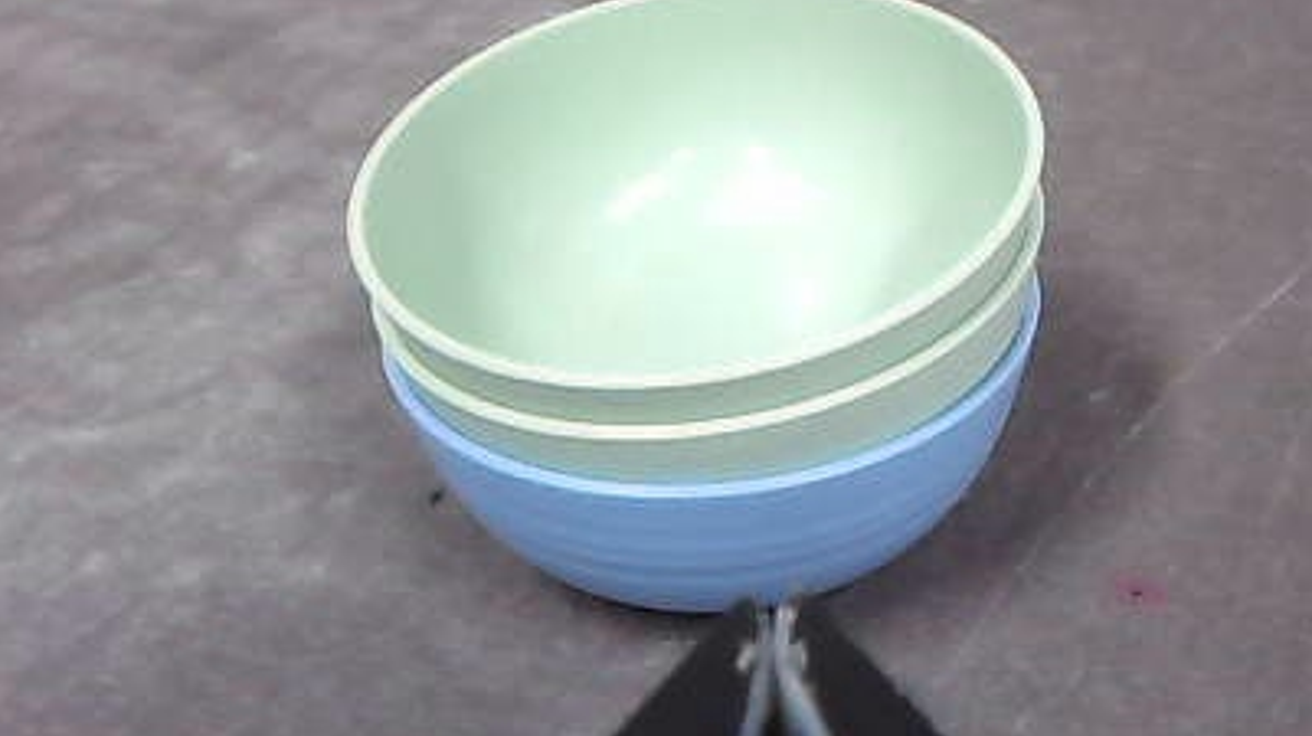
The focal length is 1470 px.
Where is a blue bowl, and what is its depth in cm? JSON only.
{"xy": [796, 534], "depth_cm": 26.4}
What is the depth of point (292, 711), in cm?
28.8
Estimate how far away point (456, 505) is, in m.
0.339
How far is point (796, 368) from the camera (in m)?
0.241
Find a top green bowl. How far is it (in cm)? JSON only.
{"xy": [688, 201], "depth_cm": 35.4}
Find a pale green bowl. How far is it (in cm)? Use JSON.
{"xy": [832, 423], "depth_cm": 25.0}
